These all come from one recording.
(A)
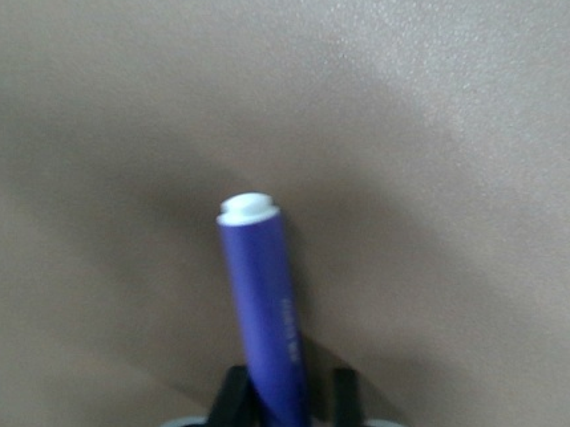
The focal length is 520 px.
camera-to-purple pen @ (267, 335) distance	135 mm
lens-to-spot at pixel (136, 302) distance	151 mm
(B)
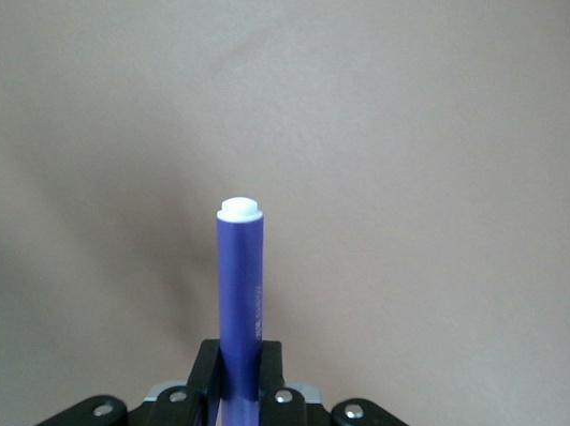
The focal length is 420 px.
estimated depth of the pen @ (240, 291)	139 mm
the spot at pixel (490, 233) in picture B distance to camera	332 mm
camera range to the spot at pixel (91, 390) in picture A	159 mm
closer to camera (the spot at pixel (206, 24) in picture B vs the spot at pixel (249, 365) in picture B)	The spot at pixel (249, 365) in picture B
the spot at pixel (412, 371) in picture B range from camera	348 mm
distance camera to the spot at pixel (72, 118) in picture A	140 mm
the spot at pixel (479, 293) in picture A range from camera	142 mm
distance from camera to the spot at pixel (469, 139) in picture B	315 mm
